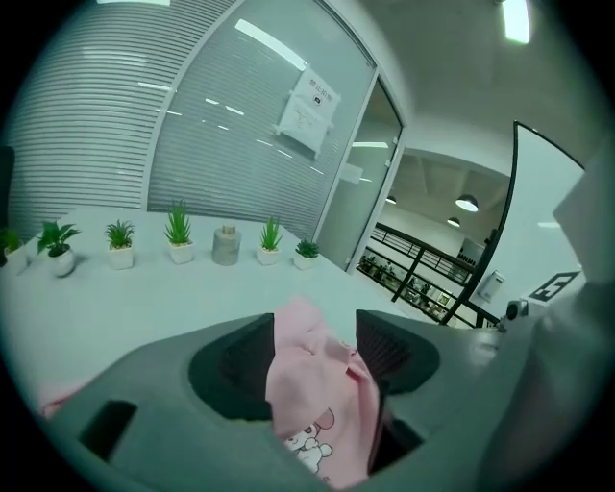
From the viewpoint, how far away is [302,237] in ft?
3.73

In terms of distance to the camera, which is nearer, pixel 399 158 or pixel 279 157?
pixel 279 157

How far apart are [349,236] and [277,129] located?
1433 millimetres

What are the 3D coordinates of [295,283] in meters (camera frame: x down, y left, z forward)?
(0.105, 0.043, 0.358)

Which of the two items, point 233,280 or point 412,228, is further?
point 412,228

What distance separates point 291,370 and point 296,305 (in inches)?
4.75

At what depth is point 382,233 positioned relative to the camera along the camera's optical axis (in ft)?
6.85

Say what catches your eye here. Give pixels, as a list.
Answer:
- paper sheet [312,101]

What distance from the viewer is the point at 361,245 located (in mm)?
1938

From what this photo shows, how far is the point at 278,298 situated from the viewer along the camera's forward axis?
0.29 metres

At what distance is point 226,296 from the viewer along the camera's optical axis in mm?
240

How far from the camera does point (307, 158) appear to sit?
846mm

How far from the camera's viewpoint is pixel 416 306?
66.97 inches

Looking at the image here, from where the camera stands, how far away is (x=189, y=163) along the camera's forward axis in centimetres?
47.2

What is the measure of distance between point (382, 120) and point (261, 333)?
203.2cm

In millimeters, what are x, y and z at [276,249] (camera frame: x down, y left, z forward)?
(19, 102, 402)

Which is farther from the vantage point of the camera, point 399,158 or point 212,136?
point 399,158

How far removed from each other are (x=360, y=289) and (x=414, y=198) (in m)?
4.72
